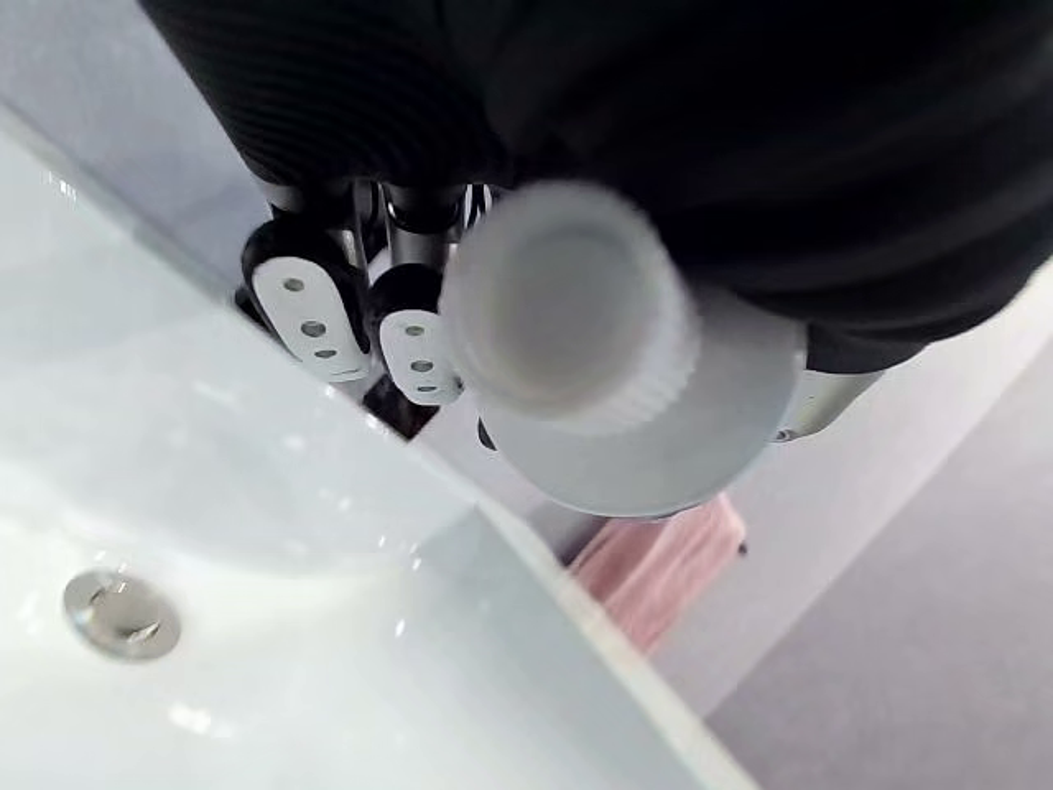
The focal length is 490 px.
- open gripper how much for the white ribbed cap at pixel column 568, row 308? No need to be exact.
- roughly 3 centimetres
